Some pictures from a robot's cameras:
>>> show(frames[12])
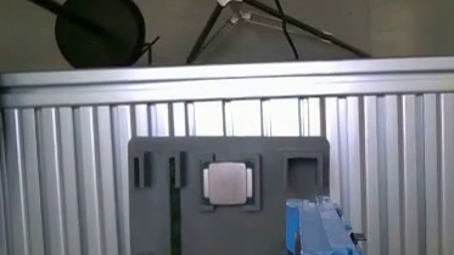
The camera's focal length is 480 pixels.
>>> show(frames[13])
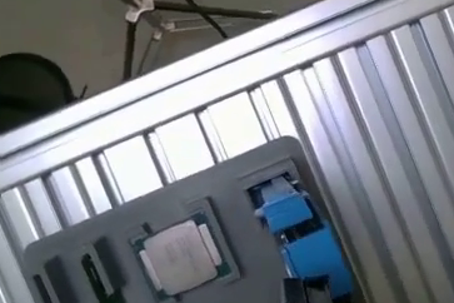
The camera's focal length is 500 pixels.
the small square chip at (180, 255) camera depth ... 328 mm
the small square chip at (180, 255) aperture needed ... 51 mm
